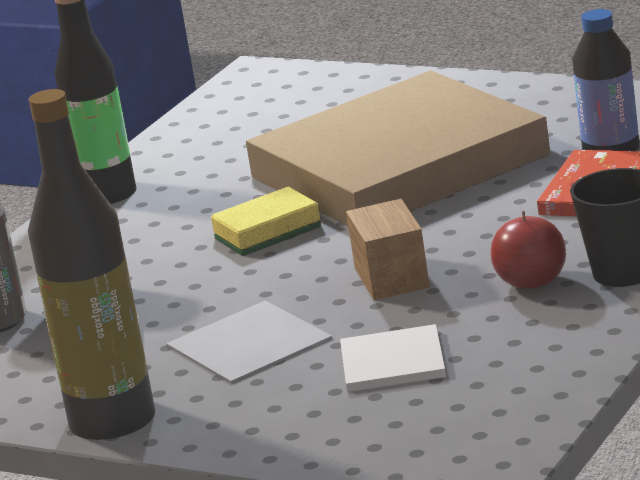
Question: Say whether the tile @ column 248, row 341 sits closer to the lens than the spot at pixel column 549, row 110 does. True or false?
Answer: true

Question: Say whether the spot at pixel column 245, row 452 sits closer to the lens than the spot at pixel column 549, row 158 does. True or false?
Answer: true

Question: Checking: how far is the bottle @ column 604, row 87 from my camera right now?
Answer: 260 cm

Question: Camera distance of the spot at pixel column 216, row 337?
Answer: 239 cm

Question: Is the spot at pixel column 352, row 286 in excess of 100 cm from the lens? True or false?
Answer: true

